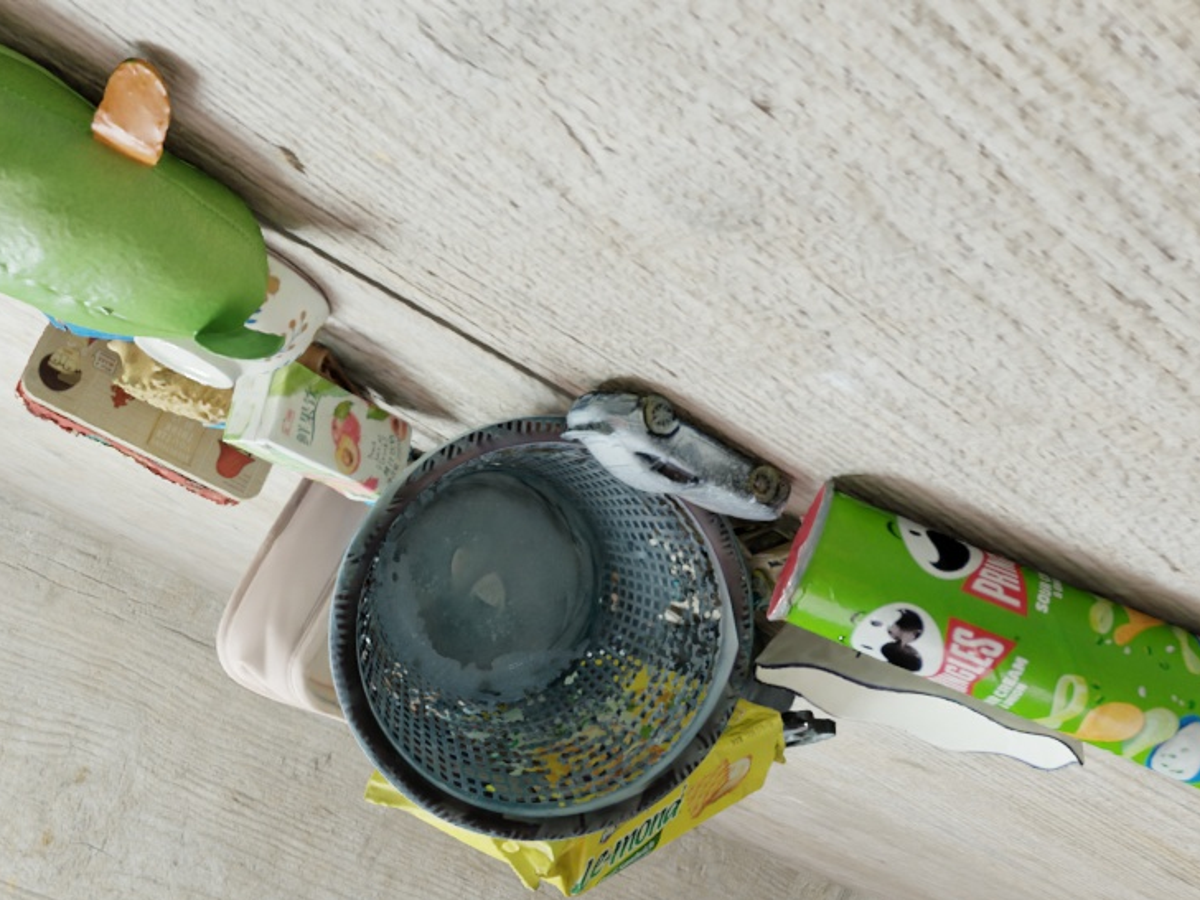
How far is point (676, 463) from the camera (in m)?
0.724
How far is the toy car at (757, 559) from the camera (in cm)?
83.4
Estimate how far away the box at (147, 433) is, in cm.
101.6
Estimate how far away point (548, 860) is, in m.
0.923
